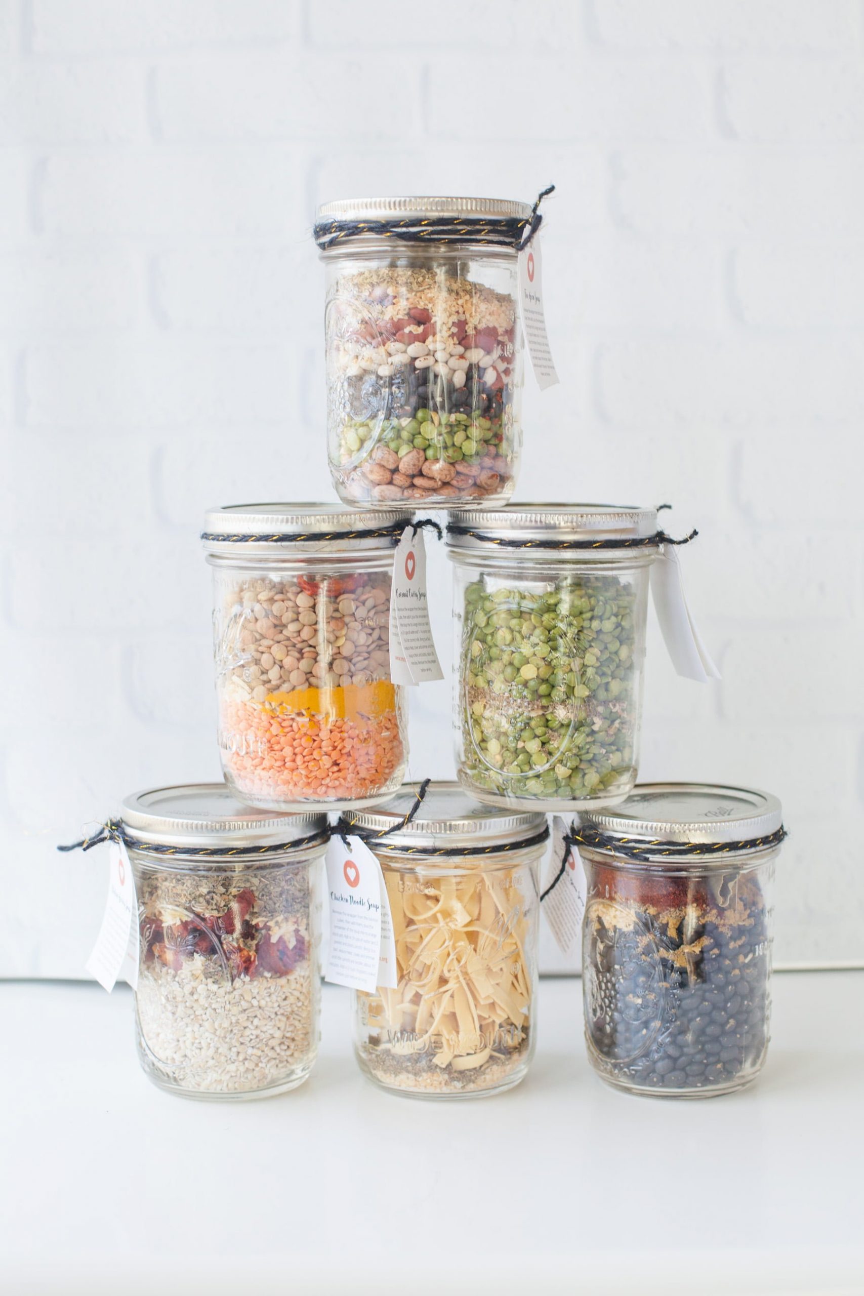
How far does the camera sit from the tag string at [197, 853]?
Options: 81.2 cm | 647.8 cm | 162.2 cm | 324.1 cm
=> 81.2 cm
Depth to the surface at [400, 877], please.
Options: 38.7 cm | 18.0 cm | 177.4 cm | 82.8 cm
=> 82.8 cm
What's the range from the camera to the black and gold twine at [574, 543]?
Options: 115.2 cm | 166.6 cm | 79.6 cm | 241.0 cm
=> 79.6 cm
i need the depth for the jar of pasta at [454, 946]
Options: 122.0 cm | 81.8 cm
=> 81.8 cm
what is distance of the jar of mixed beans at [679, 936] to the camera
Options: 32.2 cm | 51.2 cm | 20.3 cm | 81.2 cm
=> 81.2 cm
